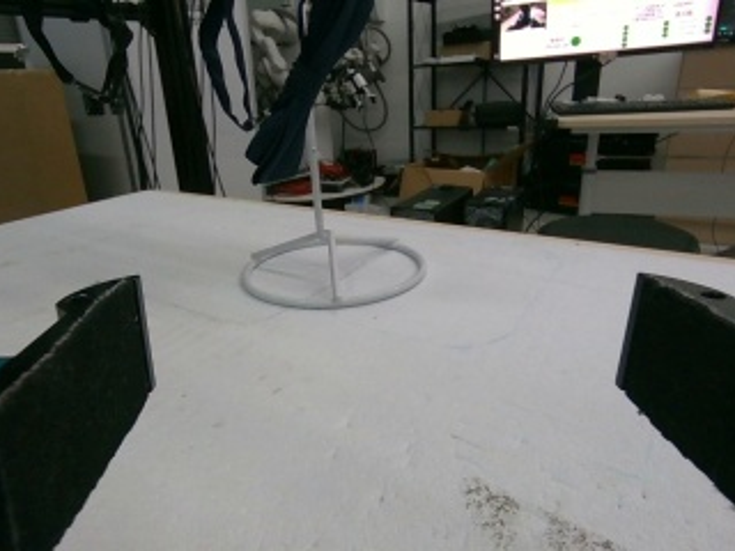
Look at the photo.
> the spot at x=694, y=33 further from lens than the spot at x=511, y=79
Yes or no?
no
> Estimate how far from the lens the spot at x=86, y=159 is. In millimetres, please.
2252 mm
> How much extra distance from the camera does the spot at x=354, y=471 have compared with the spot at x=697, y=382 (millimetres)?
112 mm
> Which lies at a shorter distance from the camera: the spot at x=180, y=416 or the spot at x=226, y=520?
the spot at x=226, y=520
